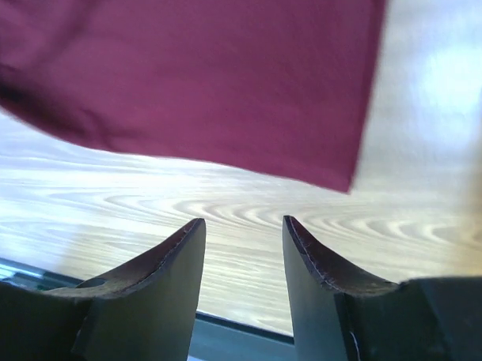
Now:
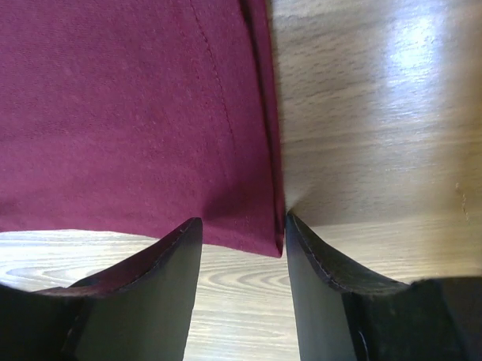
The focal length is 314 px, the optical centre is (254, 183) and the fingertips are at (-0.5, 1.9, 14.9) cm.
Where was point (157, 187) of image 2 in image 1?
[268, 125]
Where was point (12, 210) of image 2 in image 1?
[142, 136]
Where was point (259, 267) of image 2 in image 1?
[326, 208]
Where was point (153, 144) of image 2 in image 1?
[276, 88]
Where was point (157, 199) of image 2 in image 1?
[263, 135]
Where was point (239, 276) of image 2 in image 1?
[306, 215]
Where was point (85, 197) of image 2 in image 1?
[205, 129]
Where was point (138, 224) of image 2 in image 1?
[240, 157]
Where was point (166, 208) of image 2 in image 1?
[268, 144]
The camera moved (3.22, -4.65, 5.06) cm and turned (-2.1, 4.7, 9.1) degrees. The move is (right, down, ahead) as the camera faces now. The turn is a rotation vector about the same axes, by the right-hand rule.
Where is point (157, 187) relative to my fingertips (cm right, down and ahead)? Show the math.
Match in image 1: (268, 125)
Lens distortion: small
With the camera's turn undone = (268, 125) rotated by (2.1, -4.7, -9.1) degrees = (232, 114)
Disparity in x = 232 - 157 = 75 px
Pixels from centre = 232 - 254 = -22 px
Depth = (focal length * move right - pixels from centre * move ahead) / disparity = (314 * 3.22 - (-22) * 5.06) / 75 = (1011.08 - (-111.32)) / 75 = 1122.4 / 75 = 15.0 cm
Right of the camera = (x - centre x) * depth / focal length = (157 - 254) * 15.0 / 314 = -4.6 cm
Down from the camera = (y - centre y) * depth / focal length = (187 - 183) * 15.0 / 314 = 0.2 cm
Offset = (right, down, depth) - fingertips = (-4.6, 0.2, 15.0) - (-0.5, 1.9, 14.9) = (-4.1, -1.7, 0.1) cm
Between the fingers? maybe
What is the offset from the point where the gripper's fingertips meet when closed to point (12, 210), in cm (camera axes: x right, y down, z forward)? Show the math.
Match in image 1: (142, 136)
Lens distortion: small
With the camera's turn undone = (142, 136) rotated by (2.1, -4.7, -9.1) degrees = (104, 144)
Disparity in x = 104 - 12 = 92 px
Pixels from centre = 104 - 254 = -150 px
Depth = (focal length * move right - pixels from centre * move ahead) / disparity = (314 * 3.22 - (-150) * 5.06) / 92 = (1011.08 - (-759)) / 92 = 1770.08 / 92 = 19.2 cm
Right of the camera ~ -15.0 cm
Down from the camera ~ 1.7 cm
Offset = (right, down, depth) - fingertips = (-15.0, 1.7, 19.2) - (-0.5, 1.9, 14.9) = (-14.5, -0.2, 4.3) cm
Between the fingers? no
